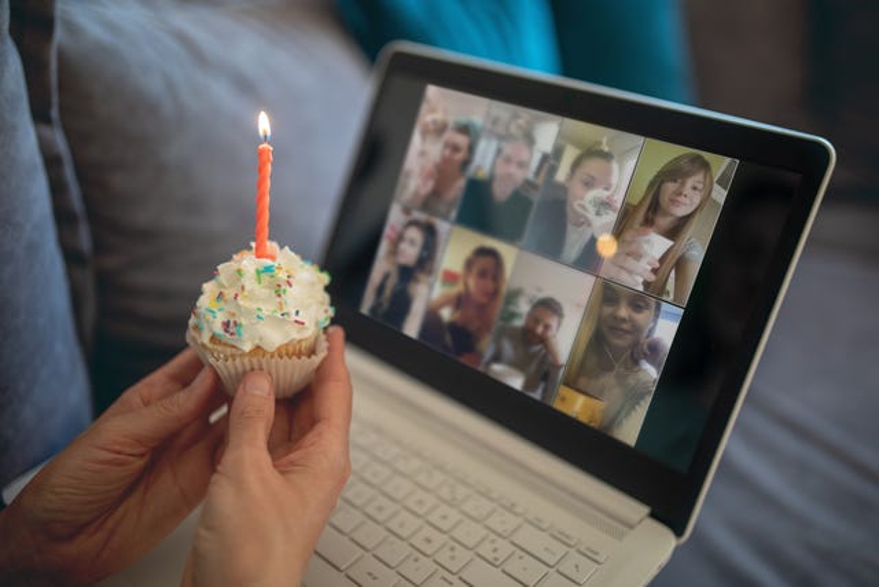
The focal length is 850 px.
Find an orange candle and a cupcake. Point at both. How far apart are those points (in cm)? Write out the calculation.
Orange candle: pixel (264, 190), depth ~ 39.6 cm
Cupcake: pixel (263, 319), depth ~ 39.9 cm
Offset in the image plane ~ 6.0 cm
Depth offset = 39.9 - 39.6 = 0.3 cm
Total distance = sqrt(offset in the image plane**2 + depth offset**2) = sqrt(6.0**2 + 0.3**2) = 6.0 cm
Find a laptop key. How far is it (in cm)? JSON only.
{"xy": [539, 545], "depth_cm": 42.3}
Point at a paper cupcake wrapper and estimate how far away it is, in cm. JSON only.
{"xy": [271, 364], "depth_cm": 41.3}
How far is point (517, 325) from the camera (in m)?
0.46
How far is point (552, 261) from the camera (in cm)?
44.8
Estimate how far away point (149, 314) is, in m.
0.56
